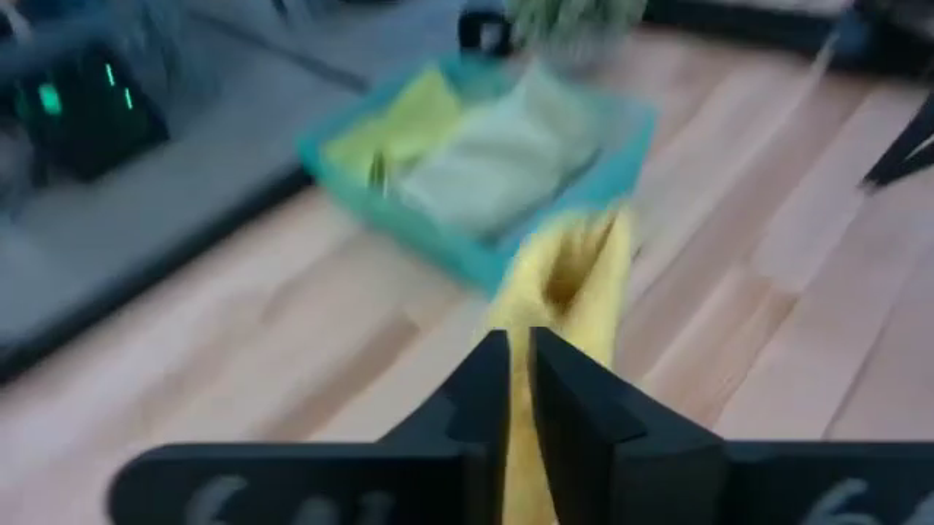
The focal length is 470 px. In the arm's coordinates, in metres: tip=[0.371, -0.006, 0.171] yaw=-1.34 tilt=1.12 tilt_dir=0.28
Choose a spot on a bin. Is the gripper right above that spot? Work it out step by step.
Bin: pixel (440, 241)
Where the gripper would land: below the image
Offset right in the image ~ -0.047 m
Offset up in the image ~ 0.176 m
Image right, in the arm's axes = (cos(yaw), sin(yaw)) = (cos(-1.34), sin(-1.34)) = (0.229, -0.973)
Image up, in the arm's axes = (-sin(yaw), cos(yaw)) = (0.973, 0.229)
Move = offset right * image right + offset up * image up = -0.047 * (0.229, -0.973) + 0.176 * (0.973, 0.229) = (0.160, 0.086) m
New position = tip + move = (0.371, -0.006) + (0.160, 0.086) = (0.531, 0.080) m
Distance to move = sqrt(0.160**2 + 0.086**2) = 0.182 m
Lined up (within 0.02 m)? 0.182 >= 0.02, so no
